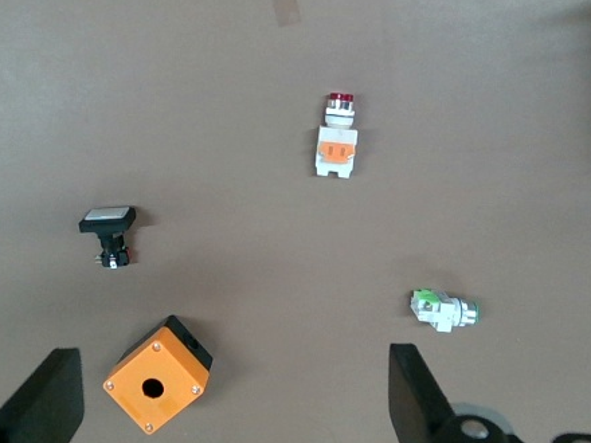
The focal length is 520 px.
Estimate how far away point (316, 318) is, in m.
0.562
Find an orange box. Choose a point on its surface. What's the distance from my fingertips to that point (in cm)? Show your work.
Where the fingertips would meet: at (238, 358), depth ≈ 16.4 cm
Orange box: at (157, 377), depth ≈ 50.4 cm
Forward = object depth - fingertip depth = 50.4 - 16.4 = 34.0 cm
Right of the fingertips ≈ -10.0 cm
Down from the fingertips ≈ 14.8 cm
Straight-line distance = √(forward² + right² + down²) = √(34.0² + (-10.0)² + 14.8²) = 38.4 cm
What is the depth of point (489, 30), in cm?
51.3
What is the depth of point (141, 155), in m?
0.544
